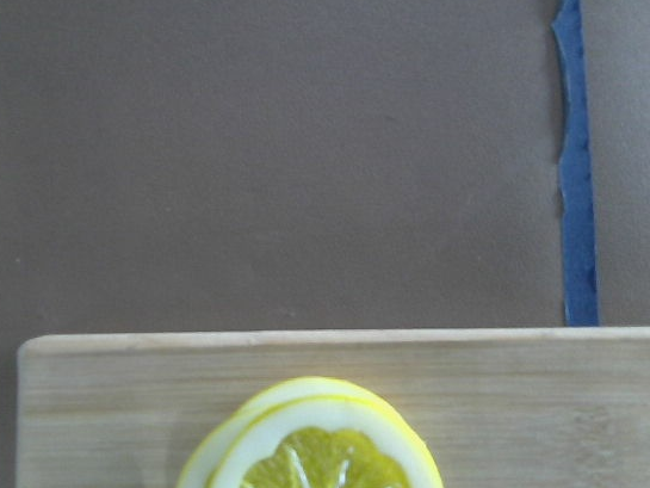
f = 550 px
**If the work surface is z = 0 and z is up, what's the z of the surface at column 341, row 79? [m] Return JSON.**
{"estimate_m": 0.000}

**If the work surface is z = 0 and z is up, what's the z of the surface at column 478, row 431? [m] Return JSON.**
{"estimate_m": 0.015}

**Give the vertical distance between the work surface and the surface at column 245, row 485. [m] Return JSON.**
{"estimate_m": 0.040}

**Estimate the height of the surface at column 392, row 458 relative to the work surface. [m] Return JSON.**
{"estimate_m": 0.040}

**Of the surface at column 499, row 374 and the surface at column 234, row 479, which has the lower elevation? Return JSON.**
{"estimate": "surface at column 499, row 374"}

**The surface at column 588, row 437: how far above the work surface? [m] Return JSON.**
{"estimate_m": 0.015}

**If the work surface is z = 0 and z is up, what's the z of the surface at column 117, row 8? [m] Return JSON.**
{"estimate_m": 0.000}

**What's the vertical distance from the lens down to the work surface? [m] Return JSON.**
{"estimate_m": 0.168}

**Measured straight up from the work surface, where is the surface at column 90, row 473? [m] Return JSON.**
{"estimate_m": 0.015}

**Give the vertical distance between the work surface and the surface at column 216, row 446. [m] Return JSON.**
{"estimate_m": 0.031}

